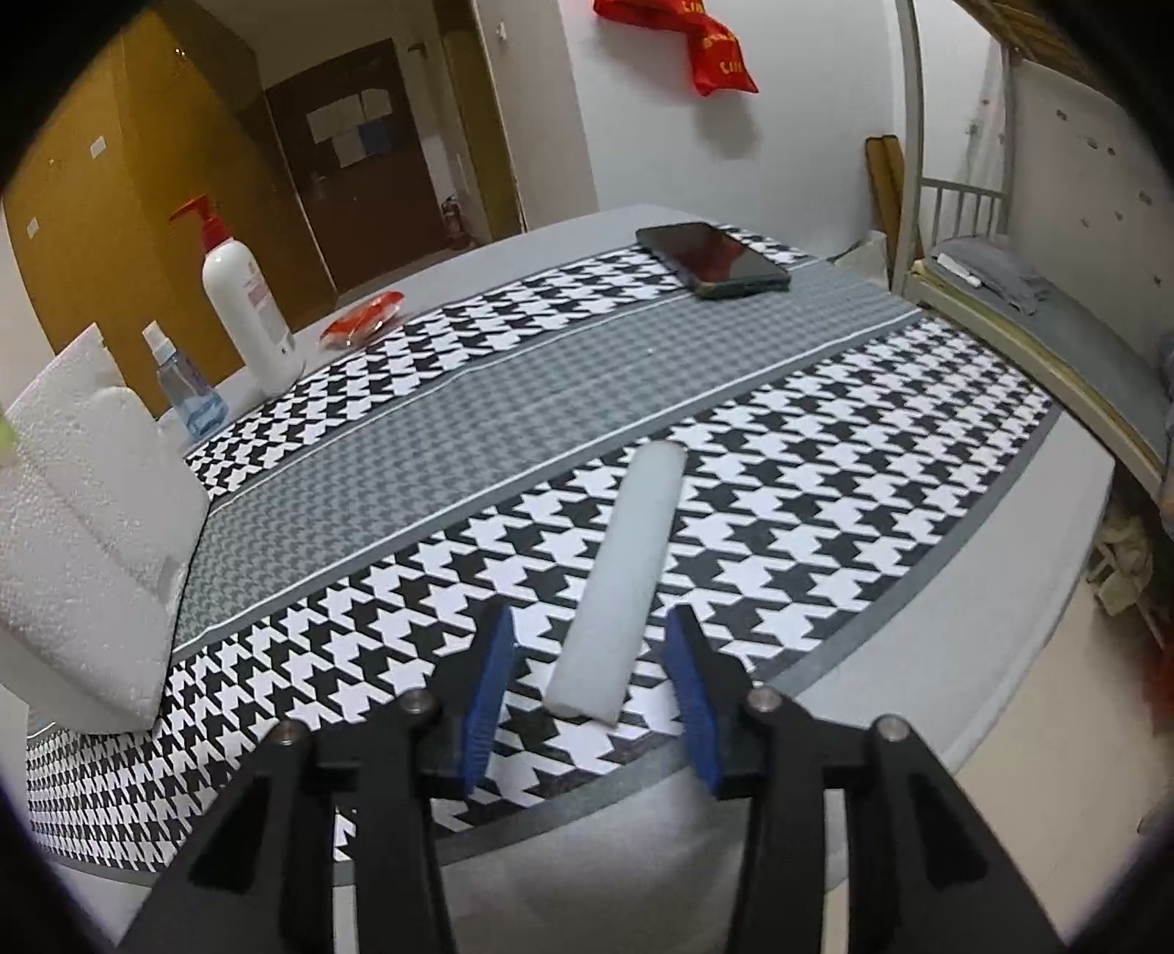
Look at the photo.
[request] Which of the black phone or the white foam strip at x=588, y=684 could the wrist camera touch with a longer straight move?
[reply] The black phone
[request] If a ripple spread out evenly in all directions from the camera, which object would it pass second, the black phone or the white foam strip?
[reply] The black phone
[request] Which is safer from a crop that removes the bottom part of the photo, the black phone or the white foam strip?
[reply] The black phone
